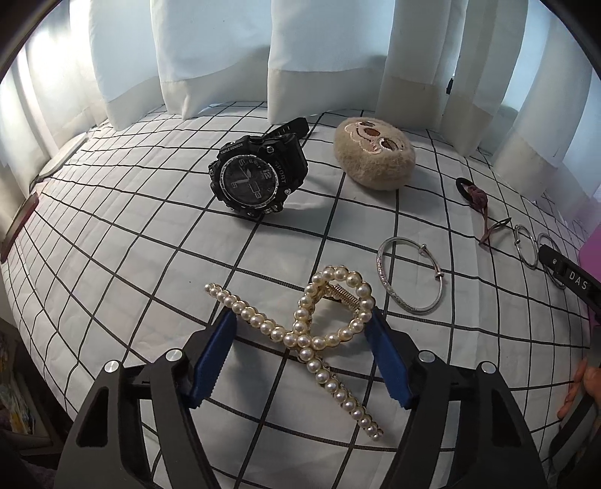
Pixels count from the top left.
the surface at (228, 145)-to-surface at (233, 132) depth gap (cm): 10.8
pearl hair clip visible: Yes
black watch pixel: (259, 177)
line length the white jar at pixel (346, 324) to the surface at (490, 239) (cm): No white jar visible
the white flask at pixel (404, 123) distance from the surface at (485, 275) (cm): No white flask in this image
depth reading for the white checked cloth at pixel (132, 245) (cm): 15.0
